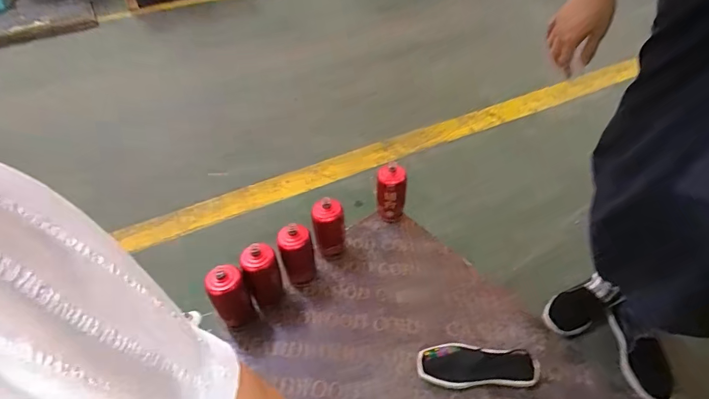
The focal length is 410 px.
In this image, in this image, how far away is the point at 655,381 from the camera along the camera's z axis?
88.1cm

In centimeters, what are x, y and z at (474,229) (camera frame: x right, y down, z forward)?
(36.8, 9.1, 124.5)

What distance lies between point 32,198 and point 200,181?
1391 millimetres

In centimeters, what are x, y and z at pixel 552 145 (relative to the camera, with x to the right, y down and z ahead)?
(68.4, -18.7, 139.7)

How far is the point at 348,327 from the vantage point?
0.933 metres

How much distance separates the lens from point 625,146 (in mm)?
714

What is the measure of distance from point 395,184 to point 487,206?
42.4 cm

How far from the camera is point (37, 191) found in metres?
0.153

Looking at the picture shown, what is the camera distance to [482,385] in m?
0.826

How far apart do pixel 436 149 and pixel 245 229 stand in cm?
71.1

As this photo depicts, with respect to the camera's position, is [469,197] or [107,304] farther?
[469,197]

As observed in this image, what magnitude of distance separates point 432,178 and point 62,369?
4.145 ft

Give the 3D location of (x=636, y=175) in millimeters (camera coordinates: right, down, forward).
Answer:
(491, -41, 705)

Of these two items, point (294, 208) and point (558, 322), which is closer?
point (558, 322)

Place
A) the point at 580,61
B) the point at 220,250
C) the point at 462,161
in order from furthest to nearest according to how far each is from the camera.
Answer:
the point at 462,161
the point at 220,250
the point at 580,61

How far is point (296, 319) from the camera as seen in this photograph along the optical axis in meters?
0.946

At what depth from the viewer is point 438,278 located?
100.8cm

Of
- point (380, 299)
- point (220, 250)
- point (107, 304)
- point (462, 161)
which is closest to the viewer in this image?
point (107, 304)

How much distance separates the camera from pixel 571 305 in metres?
1.022

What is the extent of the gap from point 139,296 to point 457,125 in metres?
1.469

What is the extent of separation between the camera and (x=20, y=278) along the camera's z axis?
0.140 meters

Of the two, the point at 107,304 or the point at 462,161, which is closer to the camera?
the point at 107,304

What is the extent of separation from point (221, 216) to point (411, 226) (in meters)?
0.634
